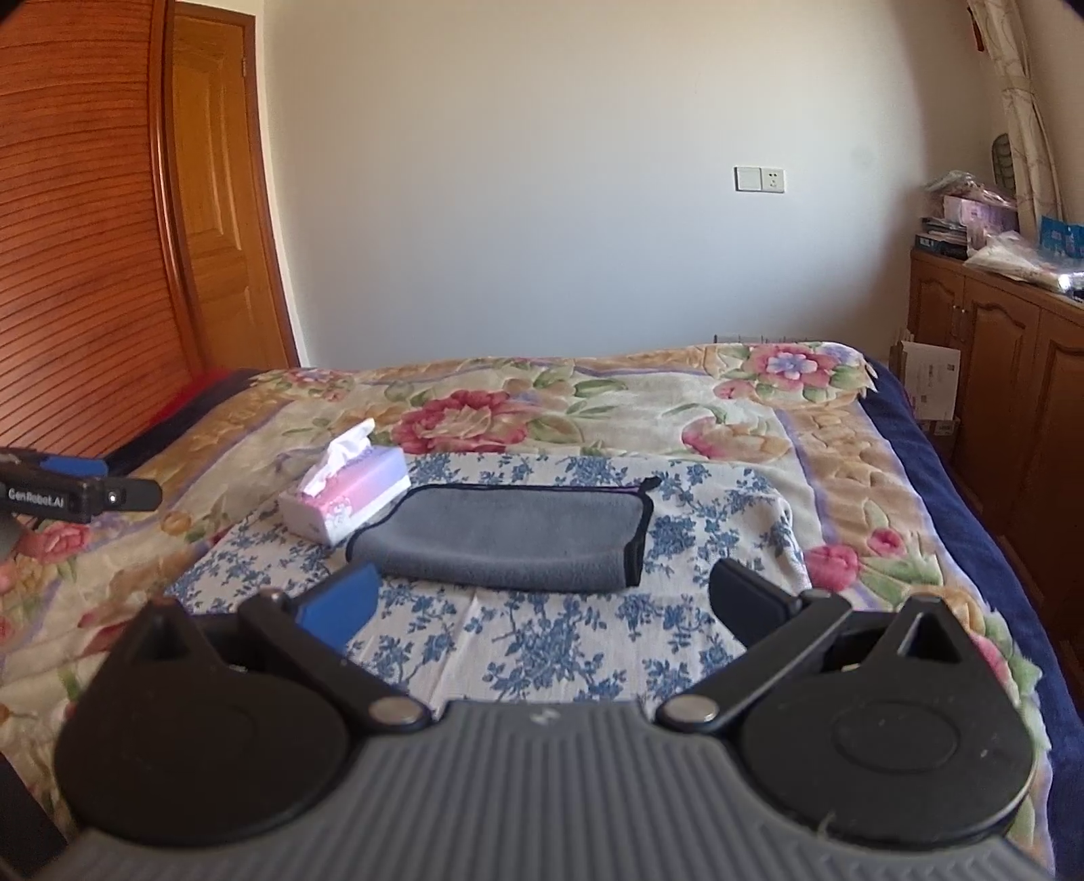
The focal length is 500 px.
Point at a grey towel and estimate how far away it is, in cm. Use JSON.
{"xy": [562, 539], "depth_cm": 50.3}
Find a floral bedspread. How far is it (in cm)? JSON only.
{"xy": [780, 411], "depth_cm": 78.4}
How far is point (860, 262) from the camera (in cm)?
143.6
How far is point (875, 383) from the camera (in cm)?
80.9
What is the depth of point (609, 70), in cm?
135.0
